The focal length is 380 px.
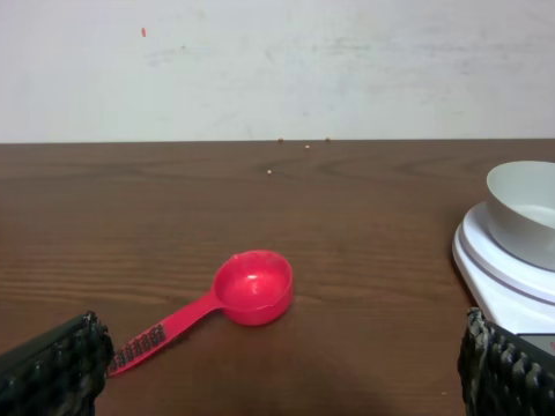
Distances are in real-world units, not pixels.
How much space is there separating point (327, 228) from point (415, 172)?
182 mm

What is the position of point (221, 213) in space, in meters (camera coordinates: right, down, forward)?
(-0.065, 0.006, 0.439)

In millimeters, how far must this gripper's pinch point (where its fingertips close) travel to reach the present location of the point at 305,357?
196

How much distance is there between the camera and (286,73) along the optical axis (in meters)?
0.553

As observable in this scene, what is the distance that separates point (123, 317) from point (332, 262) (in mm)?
191

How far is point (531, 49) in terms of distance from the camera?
524 millimetres

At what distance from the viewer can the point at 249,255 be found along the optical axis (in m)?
0.326

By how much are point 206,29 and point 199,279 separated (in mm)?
362

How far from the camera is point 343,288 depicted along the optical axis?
332 millimetres

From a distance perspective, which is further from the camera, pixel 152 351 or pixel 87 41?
pixel 87 41

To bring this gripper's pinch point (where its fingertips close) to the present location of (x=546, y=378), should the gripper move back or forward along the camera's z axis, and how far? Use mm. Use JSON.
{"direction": "back", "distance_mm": 28}

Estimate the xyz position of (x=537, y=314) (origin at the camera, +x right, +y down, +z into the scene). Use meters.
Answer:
(0.192, 0.079, 0.270)

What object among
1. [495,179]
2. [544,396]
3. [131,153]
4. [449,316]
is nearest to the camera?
[544,396]

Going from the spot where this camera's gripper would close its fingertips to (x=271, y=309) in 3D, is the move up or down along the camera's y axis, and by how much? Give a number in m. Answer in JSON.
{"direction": "down", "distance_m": 0.043}

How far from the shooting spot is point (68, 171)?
54.0cm

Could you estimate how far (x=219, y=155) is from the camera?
1.873 feet

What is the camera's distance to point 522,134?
0.591 meters

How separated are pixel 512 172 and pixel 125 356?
0.363 metres

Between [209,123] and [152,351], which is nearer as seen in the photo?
[152,351]

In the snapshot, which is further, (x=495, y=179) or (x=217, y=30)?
(x=217, y=30)

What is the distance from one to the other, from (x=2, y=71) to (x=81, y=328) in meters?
0.643

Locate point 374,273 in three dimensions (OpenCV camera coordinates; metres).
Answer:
(0.090, 0.061, 0.347)

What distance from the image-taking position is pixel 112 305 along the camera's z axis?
324 mm

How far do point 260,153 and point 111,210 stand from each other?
0.751 feet

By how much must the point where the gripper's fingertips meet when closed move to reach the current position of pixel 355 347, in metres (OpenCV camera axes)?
(0.057, 0.071, 0.186)

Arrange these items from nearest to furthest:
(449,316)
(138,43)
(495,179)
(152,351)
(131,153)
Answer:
1. (152,351)
2. (449,316)
3. (495,179)
4. (138,43)
5. (131,153)

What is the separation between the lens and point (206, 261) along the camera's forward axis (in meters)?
0.368
